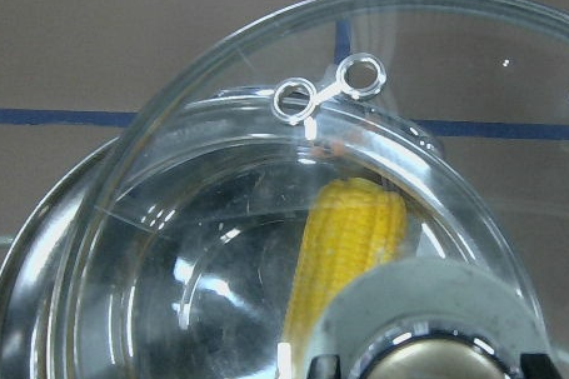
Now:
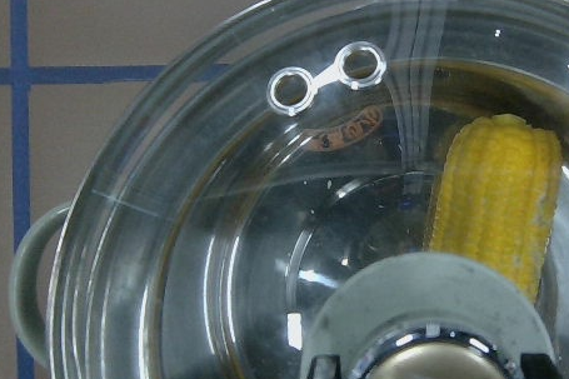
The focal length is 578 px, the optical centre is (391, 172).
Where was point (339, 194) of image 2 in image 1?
[224, 238]
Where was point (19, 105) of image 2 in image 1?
out of view
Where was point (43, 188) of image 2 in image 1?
out of view
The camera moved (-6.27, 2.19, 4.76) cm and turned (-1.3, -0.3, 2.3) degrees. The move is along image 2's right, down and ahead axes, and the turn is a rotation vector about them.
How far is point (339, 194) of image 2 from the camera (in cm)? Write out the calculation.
Match in image 1: (224, 238)
Lens distortion: small
With the camera's turn undone = (224, 238) rotated by (1.3, 0.3, -2.3) degrees = (230, 231)
Parallax in x = 230 − 339 = -109 px
Pixels from centre = 230 − 391 = -161 px
Depth = (focal length × move right − pixels from centre × move ahead) ÷ parallax = (578 × (-6.27) − (-161) × 4.76) ÷ (-109) = (-3624.06 − (-766.36)) ÷ (-109) = -2857.7 ÷ (-109) = 26.2 cm
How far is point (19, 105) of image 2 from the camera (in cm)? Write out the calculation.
Match in image 1: out of view, so can't triangulate
Depth by eye ≈ 33.1 cm
